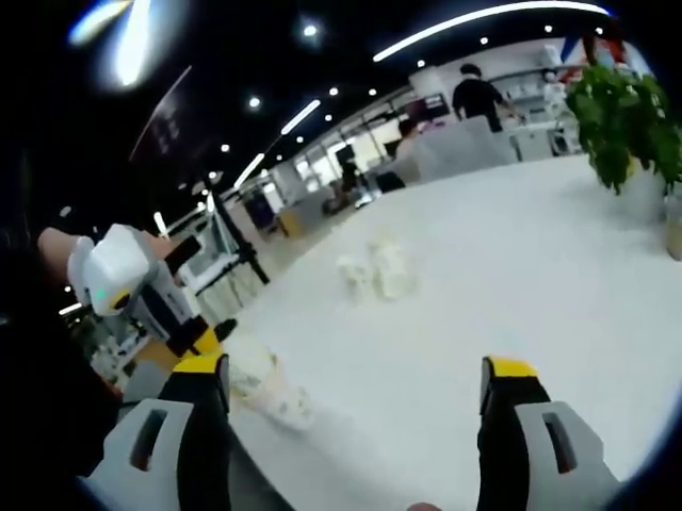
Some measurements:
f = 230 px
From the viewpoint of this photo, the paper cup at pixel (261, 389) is 17.7 centimetres away.
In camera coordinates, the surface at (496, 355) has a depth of 19.5 centimetres.
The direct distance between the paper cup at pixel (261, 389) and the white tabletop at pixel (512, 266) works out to 37.6 centimetres.
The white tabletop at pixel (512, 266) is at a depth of 29.5 centimetres.
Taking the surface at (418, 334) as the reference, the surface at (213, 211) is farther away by 37.3 centimetres.
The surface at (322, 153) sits 533.6 centimetres from the camera.
